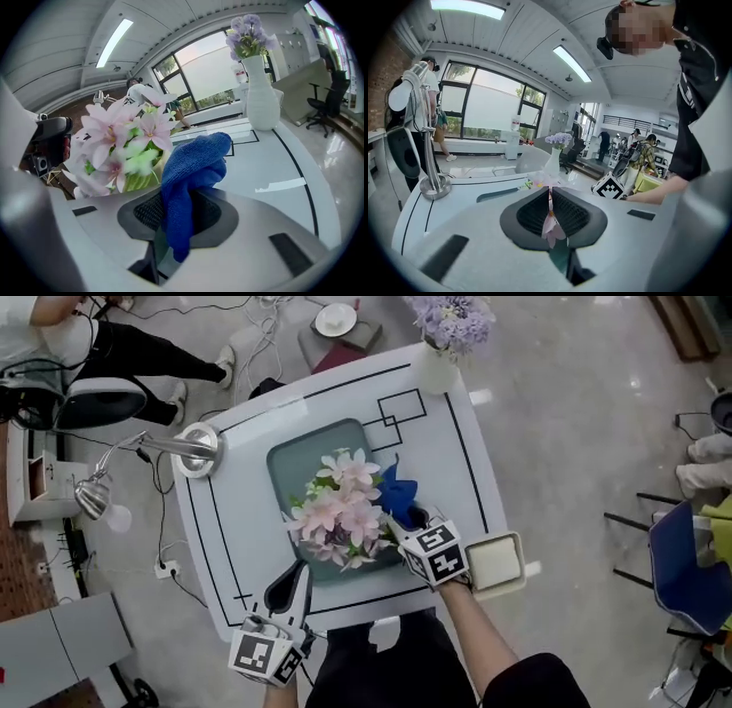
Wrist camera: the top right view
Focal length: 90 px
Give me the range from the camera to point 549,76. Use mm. 2442 millimeters
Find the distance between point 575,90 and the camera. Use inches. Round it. 119 inches
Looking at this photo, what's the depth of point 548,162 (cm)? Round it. 54 centimeters
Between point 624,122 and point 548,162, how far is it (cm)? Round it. 755 centimeters
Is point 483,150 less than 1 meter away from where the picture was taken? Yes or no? No
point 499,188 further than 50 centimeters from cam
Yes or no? No
